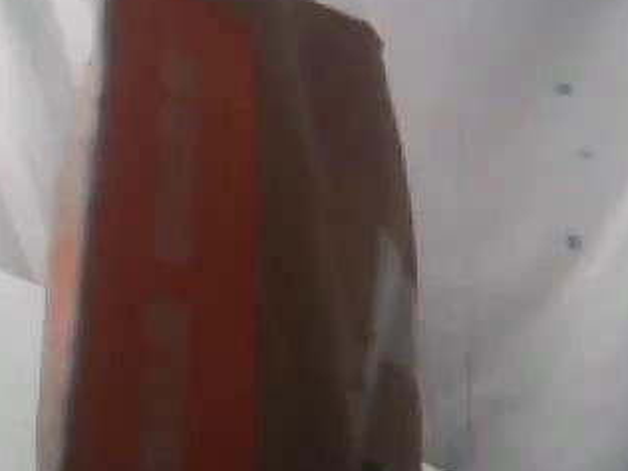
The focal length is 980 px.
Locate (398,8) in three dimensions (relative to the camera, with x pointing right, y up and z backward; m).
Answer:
(0.050, 0.137, -0.611)

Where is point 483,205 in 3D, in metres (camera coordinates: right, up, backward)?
(0.108, 0.019, -0.647)

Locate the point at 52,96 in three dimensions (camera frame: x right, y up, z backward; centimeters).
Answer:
(-24.2, 13.0, -89.7)

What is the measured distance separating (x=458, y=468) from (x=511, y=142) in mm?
282

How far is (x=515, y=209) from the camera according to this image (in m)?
0.633

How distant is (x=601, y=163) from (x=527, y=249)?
8.2 centimetres

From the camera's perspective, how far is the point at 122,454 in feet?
0.247

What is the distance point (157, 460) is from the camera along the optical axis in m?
0.076

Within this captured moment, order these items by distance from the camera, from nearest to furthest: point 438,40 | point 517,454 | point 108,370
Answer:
point 108,370 < point 438,40 < point 517,454

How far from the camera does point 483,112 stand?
2.009ft

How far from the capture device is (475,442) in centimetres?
74.5

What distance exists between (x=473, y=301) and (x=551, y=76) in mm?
177

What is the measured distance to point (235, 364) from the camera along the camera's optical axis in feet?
0.270

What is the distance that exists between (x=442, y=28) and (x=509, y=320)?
203 millimetres

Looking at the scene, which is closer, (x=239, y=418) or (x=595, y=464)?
(x=239, y=418)

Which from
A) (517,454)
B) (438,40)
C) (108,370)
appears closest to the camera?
(108,370)

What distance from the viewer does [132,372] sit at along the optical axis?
78 mm

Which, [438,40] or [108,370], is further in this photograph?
[438,40]

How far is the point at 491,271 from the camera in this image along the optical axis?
667 millimetres

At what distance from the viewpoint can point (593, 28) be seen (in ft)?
1.782

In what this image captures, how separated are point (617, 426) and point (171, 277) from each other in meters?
0.619

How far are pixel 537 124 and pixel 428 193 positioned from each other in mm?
99

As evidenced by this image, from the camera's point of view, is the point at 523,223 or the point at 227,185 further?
the point at 523,223
